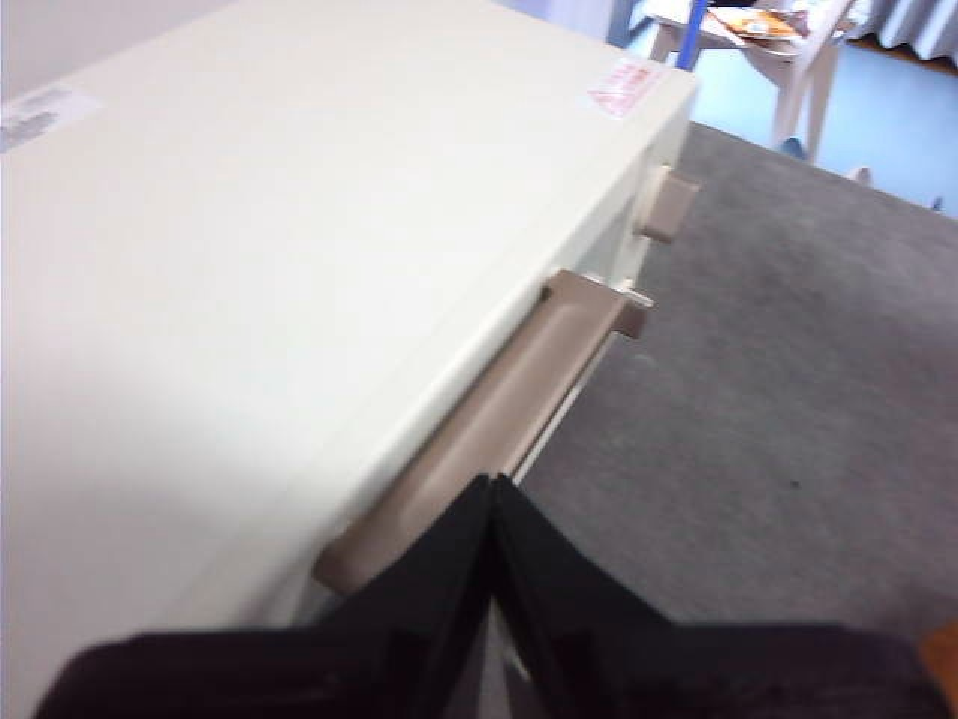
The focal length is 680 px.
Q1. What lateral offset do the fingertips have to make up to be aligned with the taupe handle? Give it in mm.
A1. right: 2 mm

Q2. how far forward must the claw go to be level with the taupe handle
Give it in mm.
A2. approx. 70 mm

